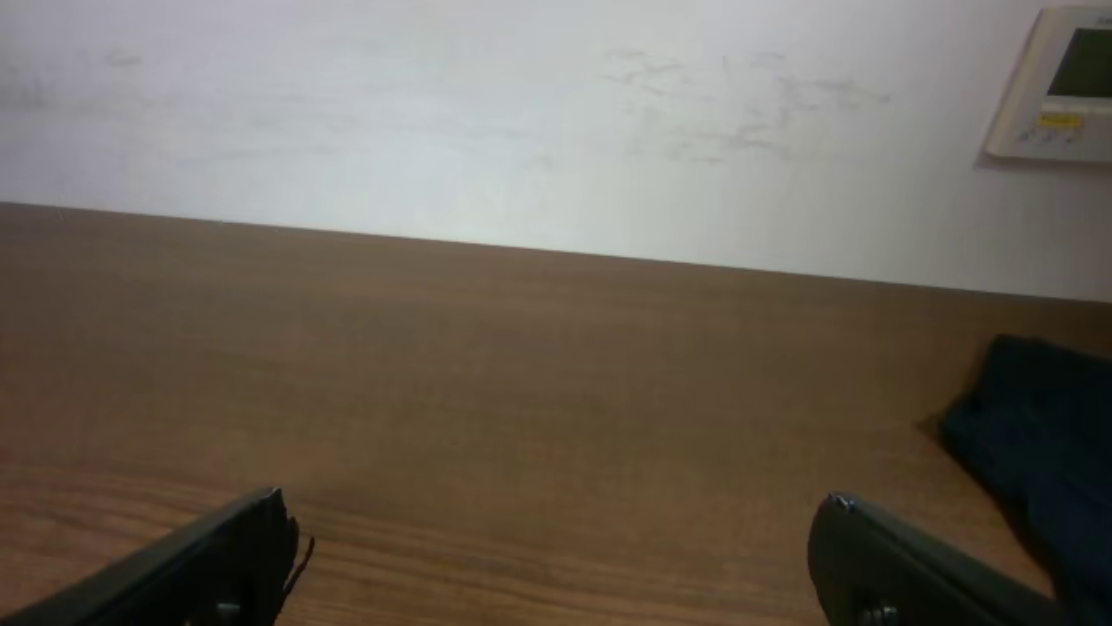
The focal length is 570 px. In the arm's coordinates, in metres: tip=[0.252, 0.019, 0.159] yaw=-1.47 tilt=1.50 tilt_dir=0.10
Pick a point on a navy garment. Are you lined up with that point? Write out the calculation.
Navy garment: pixel (1029, 425)
Going straight down, the gripper lands: below the picture
Offset right in the picture ≈ 0.315 m
Offset up in the picture ≈ 0.217 m
Picture right, in the arm's axes = (cos(yaw), sin(yaw)) = (cos(-1.47), sin(-1.47)) = (0.101, -0.995)
Picture up, in the arm's axes = (-sin(yaw), cos(yaw)) = (0.995, 0.101)
Move = offset right × picture right + offset up × picture up = 0.315 × (0.101, -0.995) + 0.217 × (0.995, 0.101) = (0.248, -0.292) m
Goal = tip + move = (0.252, 0.019) + (0.248, -0.292) = (0.500, -0.273) m
Length of the move = √(0.248² + (-0.292)²) = 0.383 m
Lined up (within 0.02 m)? 0.383 ≥ 0.02, so no
